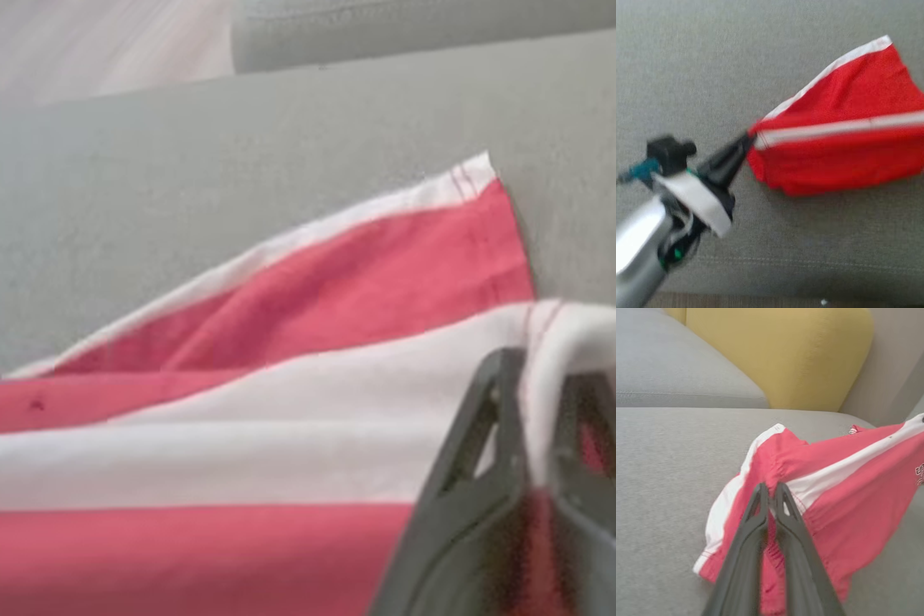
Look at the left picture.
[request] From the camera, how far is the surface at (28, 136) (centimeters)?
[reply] 57.6 cm
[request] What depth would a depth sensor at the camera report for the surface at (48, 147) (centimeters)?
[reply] 54.4 cm
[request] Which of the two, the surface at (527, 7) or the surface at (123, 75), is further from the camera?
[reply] the surface at (123, 75)
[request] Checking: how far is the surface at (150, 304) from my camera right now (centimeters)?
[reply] 35.4 cm
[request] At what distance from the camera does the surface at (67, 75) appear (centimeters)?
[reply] 167.5 cm
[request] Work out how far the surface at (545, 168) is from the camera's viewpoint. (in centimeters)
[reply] 31.7 cm
